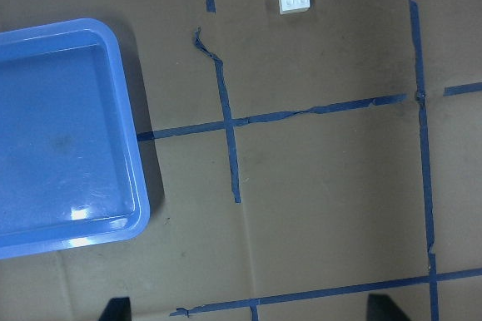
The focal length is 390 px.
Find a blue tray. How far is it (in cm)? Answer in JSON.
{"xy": [47, 177], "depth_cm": 49.6}
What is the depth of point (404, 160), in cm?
48.5
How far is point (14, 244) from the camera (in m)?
0.48
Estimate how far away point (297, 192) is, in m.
0.49
